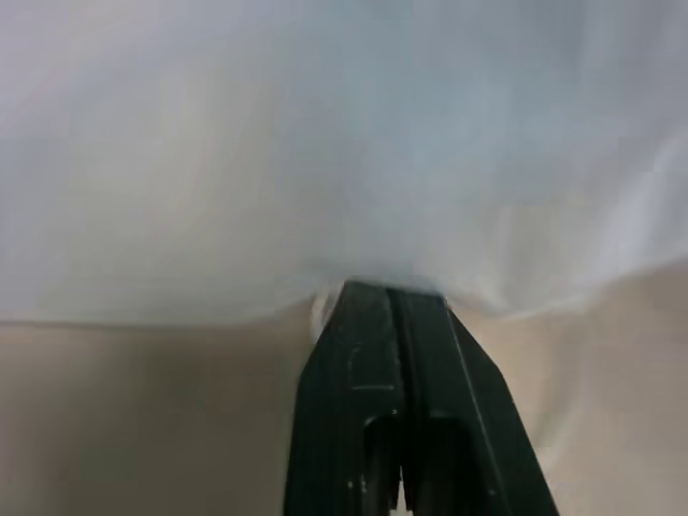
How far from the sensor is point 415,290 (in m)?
0.074

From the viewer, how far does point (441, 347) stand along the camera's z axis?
63 mm

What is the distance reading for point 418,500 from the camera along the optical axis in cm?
6.3

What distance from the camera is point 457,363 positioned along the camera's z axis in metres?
0.062

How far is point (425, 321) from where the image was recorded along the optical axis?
6.8 cm

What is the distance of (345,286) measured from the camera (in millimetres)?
77

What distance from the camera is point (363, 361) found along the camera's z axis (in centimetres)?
6.2

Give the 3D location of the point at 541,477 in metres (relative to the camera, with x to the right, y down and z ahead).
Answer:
(0.026, 0.029, 0.055)

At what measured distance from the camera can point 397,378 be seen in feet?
0.200

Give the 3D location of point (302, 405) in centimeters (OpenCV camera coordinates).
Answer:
(-0.6, 2.0, 5.9)

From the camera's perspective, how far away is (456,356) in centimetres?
6.3
